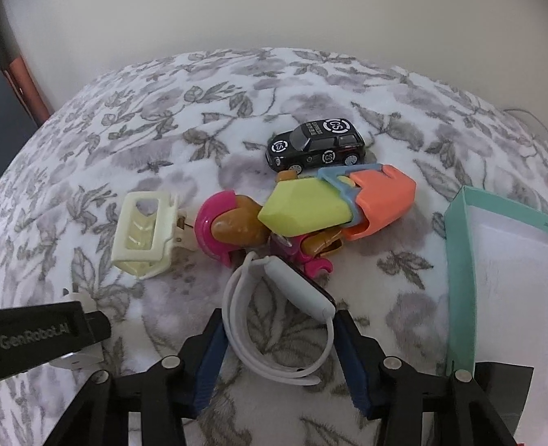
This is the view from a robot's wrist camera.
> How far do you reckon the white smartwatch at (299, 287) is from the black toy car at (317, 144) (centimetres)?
They're about 10 cm apart.
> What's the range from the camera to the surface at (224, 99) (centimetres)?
Roughly 25 cm from the viewpoint.
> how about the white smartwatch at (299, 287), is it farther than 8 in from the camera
No
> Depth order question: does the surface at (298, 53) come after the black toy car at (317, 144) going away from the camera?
Yes
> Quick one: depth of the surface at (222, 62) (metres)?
About 0.33 m from the camera.
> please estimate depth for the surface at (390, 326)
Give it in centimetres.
That's 12 cm.
